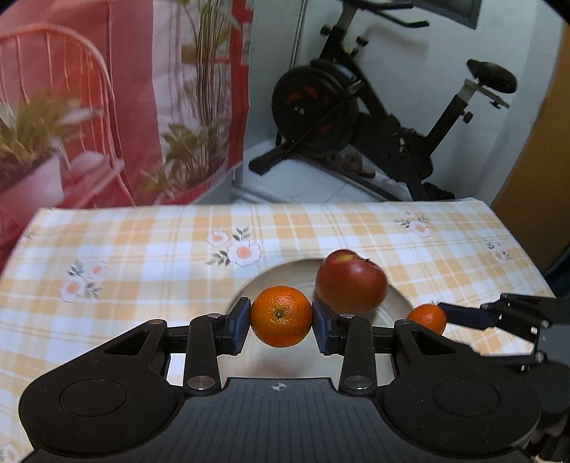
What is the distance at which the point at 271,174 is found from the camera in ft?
4.240

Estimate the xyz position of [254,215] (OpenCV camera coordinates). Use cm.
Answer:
(-3.2, -3.5, 35.6)

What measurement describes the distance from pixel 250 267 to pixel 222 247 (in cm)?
4.3

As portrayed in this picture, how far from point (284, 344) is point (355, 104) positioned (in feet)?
3.754

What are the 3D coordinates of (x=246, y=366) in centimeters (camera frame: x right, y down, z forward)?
(-2.8, 10.7, 20.9)

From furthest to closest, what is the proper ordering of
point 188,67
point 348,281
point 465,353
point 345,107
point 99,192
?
point 345,107
point 188,67
point 99,192
point 348,281
point 465,353

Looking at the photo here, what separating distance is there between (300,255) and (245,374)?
0.155 meters

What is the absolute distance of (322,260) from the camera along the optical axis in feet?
0.901

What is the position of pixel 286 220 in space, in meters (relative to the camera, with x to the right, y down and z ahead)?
(0.011, -0.027, 0.355)

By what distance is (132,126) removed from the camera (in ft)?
1.563

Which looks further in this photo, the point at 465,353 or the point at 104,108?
the point at 104,108

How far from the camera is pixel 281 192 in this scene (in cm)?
120.9

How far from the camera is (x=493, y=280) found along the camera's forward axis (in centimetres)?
30.9

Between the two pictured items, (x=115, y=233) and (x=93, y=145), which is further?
(x=93, y=145)

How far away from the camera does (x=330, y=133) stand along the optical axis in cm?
117.9

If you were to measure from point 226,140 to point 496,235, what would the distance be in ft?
2.601

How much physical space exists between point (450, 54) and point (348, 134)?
0.674m

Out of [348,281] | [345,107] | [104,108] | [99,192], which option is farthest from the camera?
[345,107]

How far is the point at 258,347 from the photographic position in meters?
0.224

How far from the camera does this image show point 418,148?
37.15 inches

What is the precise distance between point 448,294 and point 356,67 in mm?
1021

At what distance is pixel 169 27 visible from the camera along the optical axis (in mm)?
401

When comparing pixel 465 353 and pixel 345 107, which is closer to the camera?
pixel 465 353
